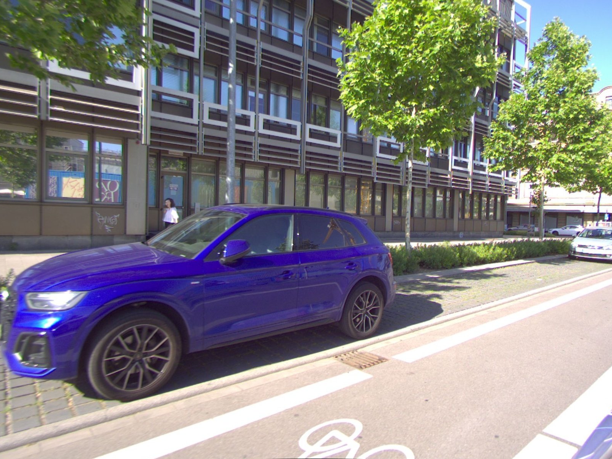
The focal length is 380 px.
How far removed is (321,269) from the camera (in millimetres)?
4417

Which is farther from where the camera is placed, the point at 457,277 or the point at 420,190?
the point at 420,190

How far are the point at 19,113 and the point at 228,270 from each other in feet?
30.7

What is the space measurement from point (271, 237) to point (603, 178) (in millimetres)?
27597

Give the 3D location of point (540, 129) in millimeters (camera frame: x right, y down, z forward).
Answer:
(11869, -4891, 18862)

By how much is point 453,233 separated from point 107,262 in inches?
1076

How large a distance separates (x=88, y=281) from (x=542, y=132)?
20736 mm

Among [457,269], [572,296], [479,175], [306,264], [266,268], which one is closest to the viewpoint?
[266,268]

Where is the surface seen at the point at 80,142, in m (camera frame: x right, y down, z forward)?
(-6.81, -2.52, 11.59)

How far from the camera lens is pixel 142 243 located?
4254 millimetres

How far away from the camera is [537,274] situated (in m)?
10.7

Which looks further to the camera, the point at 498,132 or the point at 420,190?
the point at 420,190

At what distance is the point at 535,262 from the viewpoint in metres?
13.5

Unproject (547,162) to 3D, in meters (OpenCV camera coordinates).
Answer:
(11.29, -3.02, 17.45)

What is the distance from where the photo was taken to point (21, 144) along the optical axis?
1078 centimetres

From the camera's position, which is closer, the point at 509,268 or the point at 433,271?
the point at 433,271

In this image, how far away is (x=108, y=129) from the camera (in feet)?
38.9

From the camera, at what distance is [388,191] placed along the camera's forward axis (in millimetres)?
23204

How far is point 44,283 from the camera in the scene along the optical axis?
10.2 feet

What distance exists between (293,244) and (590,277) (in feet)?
35.3

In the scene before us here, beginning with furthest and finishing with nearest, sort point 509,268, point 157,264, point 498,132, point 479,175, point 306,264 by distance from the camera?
point 479,175 > point 498,132 > point 509,268 > point 306,264 > point 157,264

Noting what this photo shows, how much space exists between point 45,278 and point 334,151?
16.9m

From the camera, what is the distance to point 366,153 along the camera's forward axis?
22.0 meters
